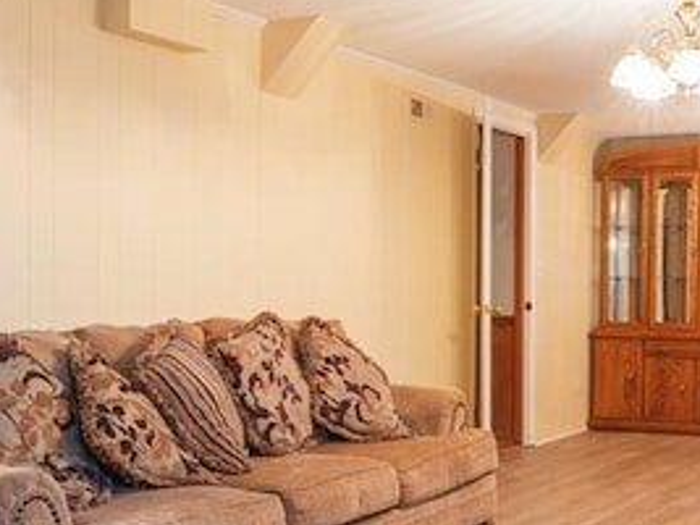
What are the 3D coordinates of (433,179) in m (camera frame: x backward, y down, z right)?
(-6.61, -0.45, 0.46)

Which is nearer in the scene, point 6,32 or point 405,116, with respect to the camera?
point 6,32

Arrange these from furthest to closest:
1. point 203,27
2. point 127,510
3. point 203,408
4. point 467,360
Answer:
point 467,360
point 203,27
point 203,408
point 127,510

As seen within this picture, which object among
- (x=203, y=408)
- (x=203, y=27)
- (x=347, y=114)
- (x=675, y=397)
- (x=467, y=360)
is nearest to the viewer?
(x=203, y=408)

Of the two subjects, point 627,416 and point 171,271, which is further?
point 627,416

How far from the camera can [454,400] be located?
493cm

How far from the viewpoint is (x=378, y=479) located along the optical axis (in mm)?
4049

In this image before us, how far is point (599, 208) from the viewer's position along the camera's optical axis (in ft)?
28.5

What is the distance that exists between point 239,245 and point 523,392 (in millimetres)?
2888

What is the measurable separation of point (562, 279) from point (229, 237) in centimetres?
367

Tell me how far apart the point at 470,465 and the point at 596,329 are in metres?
4.08

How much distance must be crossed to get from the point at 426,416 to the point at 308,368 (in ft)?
1.74

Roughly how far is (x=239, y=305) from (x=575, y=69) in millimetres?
2270

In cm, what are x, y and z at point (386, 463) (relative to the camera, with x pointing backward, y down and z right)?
(-419, 69, 13)

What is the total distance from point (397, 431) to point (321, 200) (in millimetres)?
1307

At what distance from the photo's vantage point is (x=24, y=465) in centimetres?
326

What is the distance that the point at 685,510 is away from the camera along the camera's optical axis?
5.52m

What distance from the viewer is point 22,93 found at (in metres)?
4.07

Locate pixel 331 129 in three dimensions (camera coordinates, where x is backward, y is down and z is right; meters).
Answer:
(-5.68, -0.61, -0.08)

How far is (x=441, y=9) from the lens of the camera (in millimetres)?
4877

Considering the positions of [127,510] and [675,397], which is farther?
[675,397]

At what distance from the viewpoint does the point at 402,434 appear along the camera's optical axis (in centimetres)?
478

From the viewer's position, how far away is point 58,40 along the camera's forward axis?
4.22 metres
